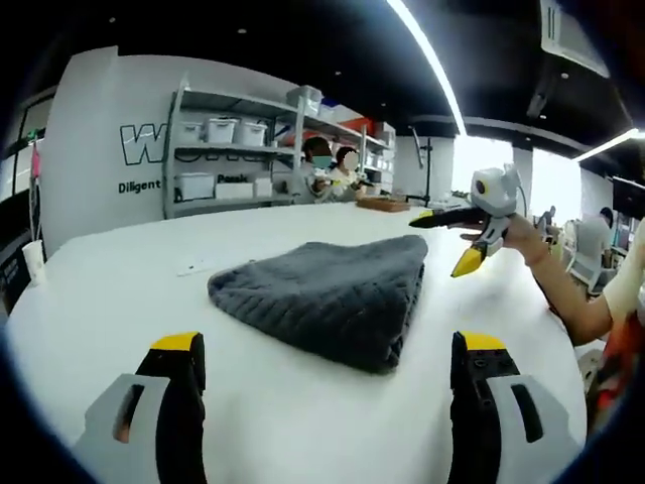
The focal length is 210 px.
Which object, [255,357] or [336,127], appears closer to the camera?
[255,357]

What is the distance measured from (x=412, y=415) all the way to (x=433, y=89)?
4340mm

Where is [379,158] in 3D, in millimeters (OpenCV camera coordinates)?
(1038, -1606, 3860)

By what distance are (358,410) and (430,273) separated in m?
0.307

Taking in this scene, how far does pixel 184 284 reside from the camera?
265 mm

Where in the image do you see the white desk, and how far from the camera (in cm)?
[152,262], 31.7 cm

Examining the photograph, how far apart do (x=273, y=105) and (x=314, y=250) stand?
2359 millimetres

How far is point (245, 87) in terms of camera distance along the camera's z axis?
2205 mm

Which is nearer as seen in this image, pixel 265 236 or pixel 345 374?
pixel 345 374

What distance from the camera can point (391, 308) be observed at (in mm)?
154

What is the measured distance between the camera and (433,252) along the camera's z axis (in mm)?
494

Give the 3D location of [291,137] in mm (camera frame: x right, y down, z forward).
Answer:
(-514, -1553, 2914)

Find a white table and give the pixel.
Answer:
[121, 272]

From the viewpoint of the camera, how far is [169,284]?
25.6 centimetres

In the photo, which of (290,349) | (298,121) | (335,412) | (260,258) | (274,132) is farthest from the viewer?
(274,132)

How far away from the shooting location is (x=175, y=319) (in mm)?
189

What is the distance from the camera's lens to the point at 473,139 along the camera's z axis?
4.165m

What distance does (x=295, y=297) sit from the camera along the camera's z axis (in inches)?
7.54

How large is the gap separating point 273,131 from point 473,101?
13.246 feet

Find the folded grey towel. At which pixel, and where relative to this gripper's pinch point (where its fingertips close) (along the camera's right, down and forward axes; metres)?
[328, 292], offset (0.004, -0.005, 0.061)
